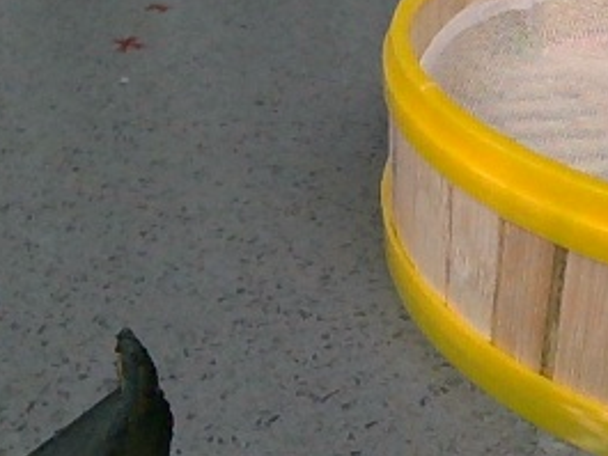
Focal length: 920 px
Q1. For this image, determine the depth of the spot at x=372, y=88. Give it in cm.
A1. Approx. 37.4 cm.

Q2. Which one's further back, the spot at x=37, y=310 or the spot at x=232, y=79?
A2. The spot at x=232, y=79.

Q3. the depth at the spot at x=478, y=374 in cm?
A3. Approx. 21.9 cm.

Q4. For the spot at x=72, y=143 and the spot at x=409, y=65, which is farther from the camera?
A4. The spot at x=72, y=143.

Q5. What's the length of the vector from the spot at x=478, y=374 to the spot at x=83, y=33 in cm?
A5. Approx. 28.7 cm.

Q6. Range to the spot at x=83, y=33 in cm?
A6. Approx. 43.6 cm.

